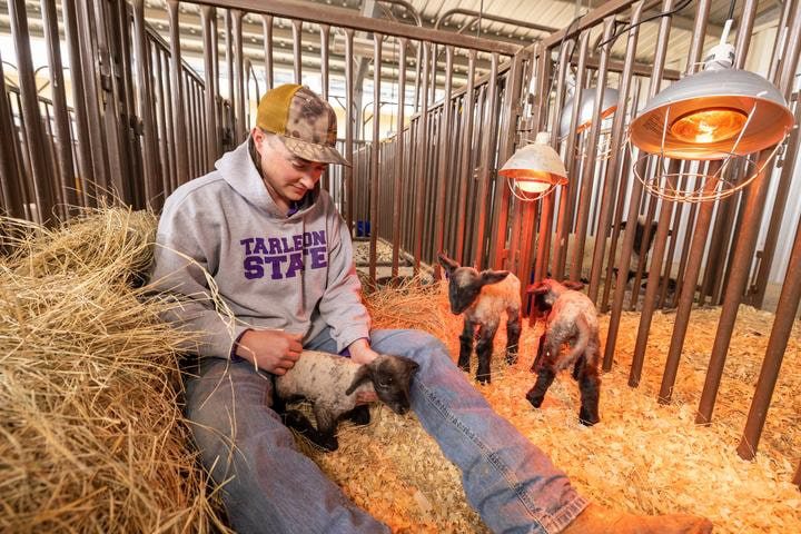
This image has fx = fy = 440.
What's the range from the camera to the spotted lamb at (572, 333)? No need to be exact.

110 cm

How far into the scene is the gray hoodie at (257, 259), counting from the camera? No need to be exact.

106 cm

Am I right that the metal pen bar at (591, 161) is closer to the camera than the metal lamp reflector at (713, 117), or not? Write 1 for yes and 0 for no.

0

